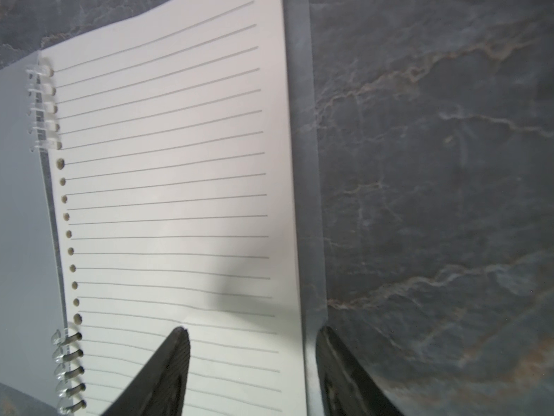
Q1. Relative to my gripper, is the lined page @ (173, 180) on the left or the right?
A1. It's left for the lined page.

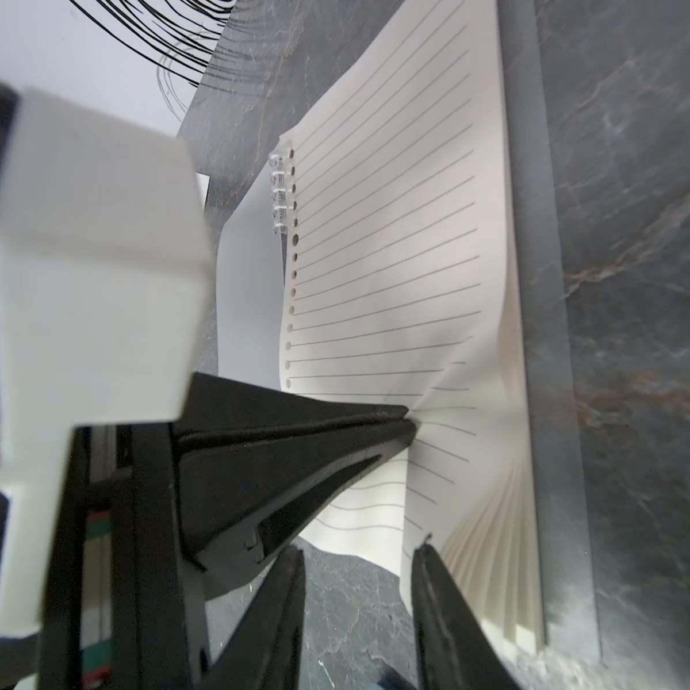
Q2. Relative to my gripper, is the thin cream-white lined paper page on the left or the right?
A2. It's right for the thin cream-white lined paper page.

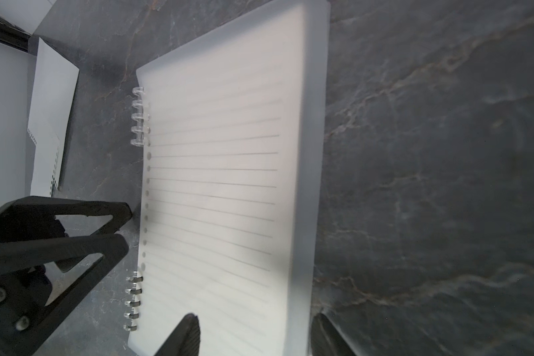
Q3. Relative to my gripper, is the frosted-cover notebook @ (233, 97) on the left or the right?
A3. It's left for the frosted-cover notebook @ (233, 97).

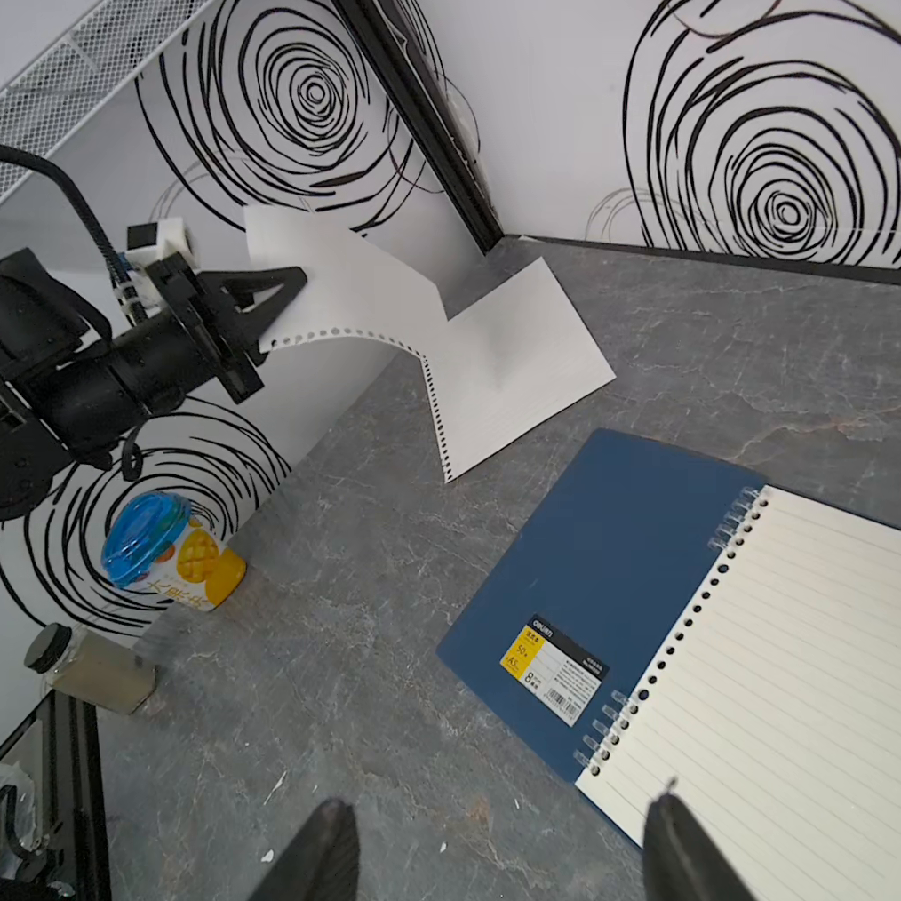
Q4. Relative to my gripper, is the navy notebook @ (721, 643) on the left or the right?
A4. It's right for the navy notebook.

